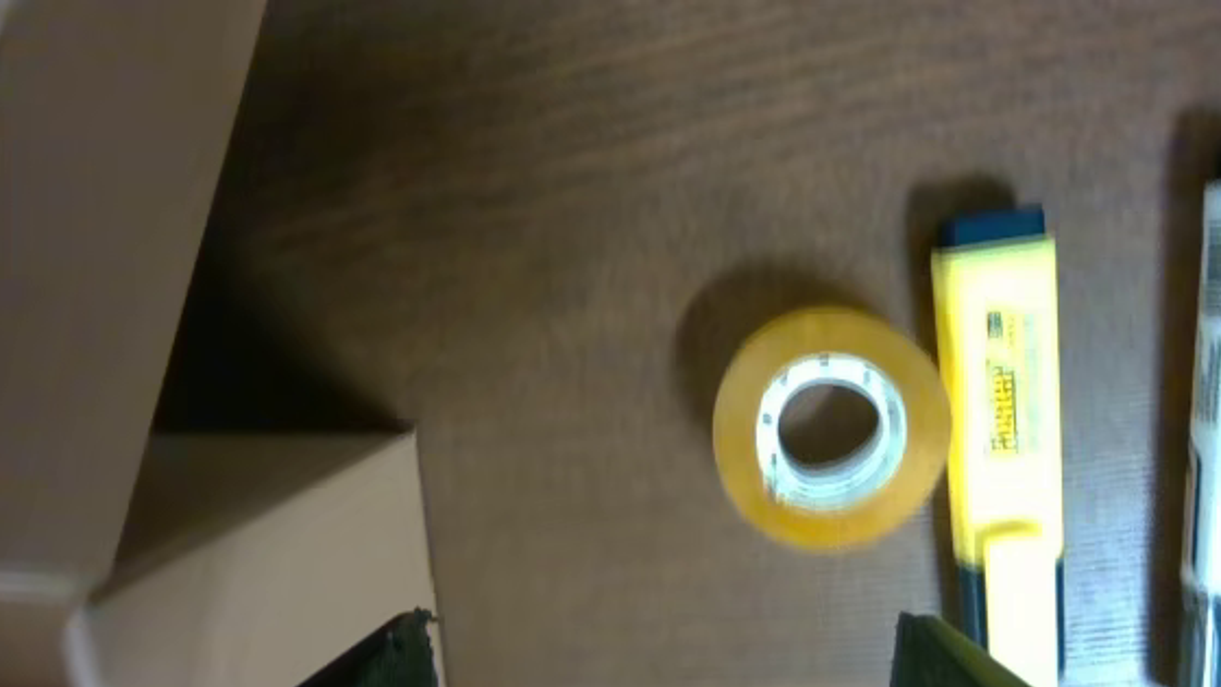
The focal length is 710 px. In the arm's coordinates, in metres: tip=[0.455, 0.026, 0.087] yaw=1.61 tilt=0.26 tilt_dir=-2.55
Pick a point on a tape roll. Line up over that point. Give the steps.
Tape roll: at (829, 504)
Where the gripper would land: (716, 466)
Gap right in the image ≈ 0.027 m
Gap up in the image ≈ -0.007 m
Image right, in the arm's axes = (cos(yaw), sin(yaw)) = (cos(1.61), sin(1.61)) = (-0.039, 0.999)
Image up, in the arm's axes = (-sin(yaw), cos(yaw)) = (-0.999, -0.039)
Move = gap right × image right + gap up × image up = 0.027 × (-0.039, 0.999) + (-0.007) × (-0.999, -0.039) = (0.006, 0.027) m
Target = tip + move = (0.455, 0.026) + (0.006, 0.027) = (0.461, 0.053) m
Length of the move = √(0.006² + 0.027²) = 0.028 m
Lined up already (within 0.02 m)? 0.028 ≥ 0.02, so no
